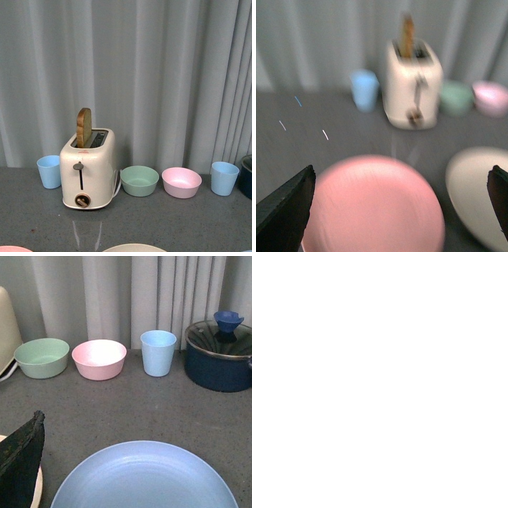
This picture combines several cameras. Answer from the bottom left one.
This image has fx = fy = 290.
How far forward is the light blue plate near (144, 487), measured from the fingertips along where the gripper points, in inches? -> About 6.8 in.
